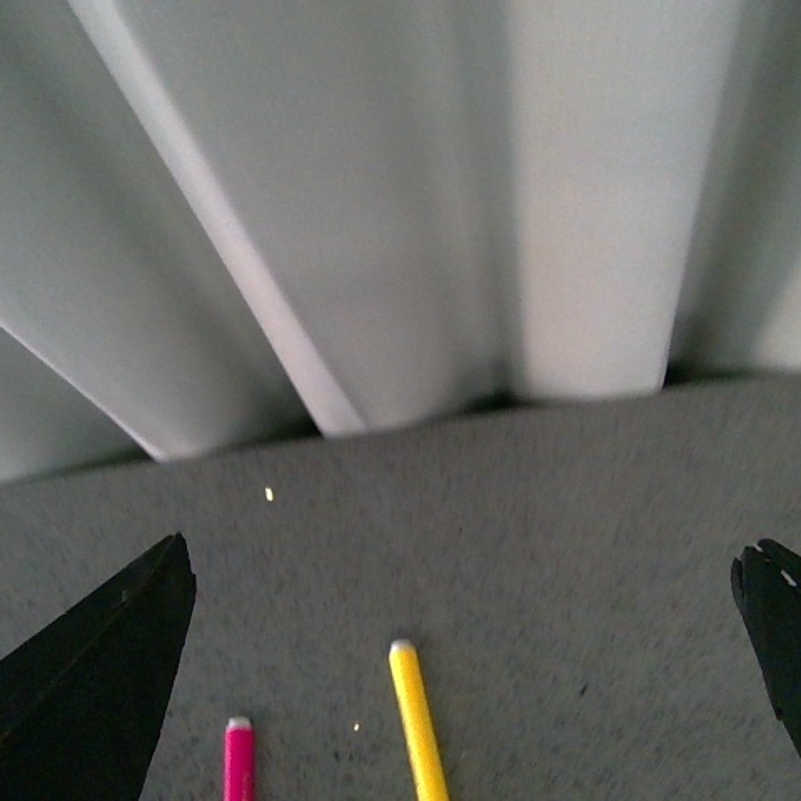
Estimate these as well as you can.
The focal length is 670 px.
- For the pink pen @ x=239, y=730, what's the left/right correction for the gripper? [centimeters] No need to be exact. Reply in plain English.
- The horizontal offset in the image from the tool tip to the pink pen @ x=239, y=730 is 10cm left.
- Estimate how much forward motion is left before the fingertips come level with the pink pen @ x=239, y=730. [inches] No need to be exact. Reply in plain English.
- Along the tool axis, the pink pen @ x=239, y=730 sits beyond the tool tip by 7in.
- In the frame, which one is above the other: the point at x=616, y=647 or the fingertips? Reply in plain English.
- The fingertips appear above the point at x=616, y=647 in the frame.
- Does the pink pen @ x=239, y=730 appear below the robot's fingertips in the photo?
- Yes.
